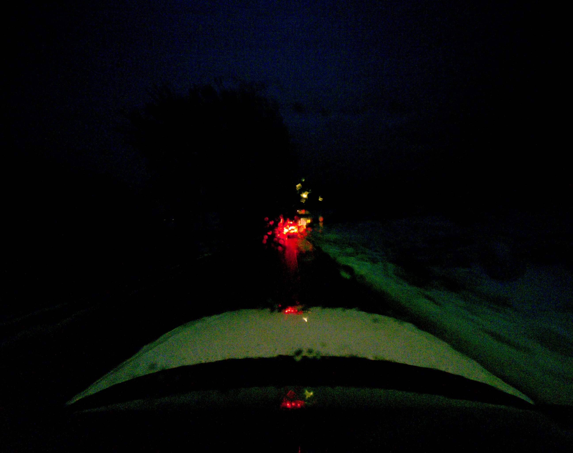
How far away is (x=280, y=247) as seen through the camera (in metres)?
14.6

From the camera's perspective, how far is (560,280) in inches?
208

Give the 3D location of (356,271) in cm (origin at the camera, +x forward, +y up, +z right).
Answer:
(636, -136, 196)

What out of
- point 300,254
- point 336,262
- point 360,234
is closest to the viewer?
point 336,262

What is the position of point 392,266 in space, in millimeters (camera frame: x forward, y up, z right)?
(7173, -1349, 3420)

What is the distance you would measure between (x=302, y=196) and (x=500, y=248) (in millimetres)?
41603

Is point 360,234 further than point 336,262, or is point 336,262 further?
point 360,234

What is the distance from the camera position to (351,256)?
907cm

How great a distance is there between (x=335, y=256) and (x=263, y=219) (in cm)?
4172

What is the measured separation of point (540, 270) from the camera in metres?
6.01

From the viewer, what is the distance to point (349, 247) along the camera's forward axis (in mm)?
14512

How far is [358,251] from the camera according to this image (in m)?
11.5

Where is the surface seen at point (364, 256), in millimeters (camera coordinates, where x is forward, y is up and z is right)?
(9652, -1379, 3330)

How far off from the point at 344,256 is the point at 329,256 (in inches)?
27.3

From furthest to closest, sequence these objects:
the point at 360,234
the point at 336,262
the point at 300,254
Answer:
the point at 360,234
the point at 300,254
the point at 336,262

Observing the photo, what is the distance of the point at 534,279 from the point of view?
5540mm

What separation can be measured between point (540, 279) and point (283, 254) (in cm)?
881

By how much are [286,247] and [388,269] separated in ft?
28.0

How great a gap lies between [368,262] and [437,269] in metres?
2.19

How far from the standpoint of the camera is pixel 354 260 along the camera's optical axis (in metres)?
8.26

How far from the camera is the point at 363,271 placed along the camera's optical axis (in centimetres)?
623
